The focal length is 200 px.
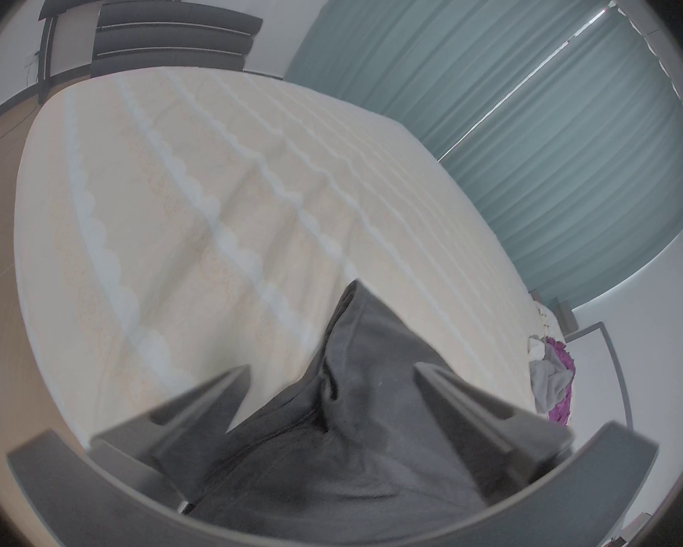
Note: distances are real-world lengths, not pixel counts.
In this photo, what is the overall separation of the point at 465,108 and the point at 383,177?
1364mm

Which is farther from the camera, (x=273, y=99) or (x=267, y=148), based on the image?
(x=273, y=99)

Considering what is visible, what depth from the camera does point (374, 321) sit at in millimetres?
164

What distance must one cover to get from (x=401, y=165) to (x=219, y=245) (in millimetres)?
485

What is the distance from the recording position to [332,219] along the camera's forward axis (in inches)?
7.95

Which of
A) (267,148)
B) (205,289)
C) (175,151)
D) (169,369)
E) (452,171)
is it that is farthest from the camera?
(452,171)

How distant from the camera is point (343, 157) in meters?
0.292

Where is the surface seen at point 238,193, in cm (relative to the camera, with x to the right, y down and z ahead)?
(-8.3, -6.4, 14.5)

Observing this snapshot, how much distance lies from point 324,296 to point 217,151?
0.166m

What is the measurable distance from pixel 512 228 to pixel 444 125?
89.2 centimetres

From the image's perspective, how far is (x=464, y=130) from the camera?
1078mm

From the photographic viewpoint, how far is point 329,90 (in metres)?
1.370

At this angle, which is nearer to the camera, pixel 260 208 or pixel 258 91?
pixel 260 208

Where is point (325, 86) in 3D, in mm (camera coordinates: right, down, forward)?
(-124, -1622, 1362)

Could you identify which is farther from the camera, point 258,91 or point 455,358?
point 258,91

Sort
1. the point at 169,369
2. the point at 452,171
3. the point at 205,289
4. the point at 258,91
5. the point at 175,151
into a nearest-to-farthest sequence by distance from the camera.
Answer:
the point at 169,369, the point at 205,289, the point at 175,151, the point at 258,91, the point at 452,171

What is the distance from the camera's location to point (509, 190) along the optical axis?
111.5cm

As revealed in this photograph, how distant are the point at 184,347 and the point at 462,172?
65.89 inches

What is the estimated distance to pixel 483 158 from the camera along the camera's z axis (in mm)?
1111

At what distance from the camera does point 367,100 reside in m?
1.286

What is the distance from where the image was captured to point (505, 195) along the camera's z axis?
1148 millimetres

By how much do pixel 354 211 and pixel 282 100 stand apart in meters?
0.280

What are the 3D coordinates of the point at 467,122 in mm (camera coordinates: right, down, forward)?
(863, -1009, 1038)
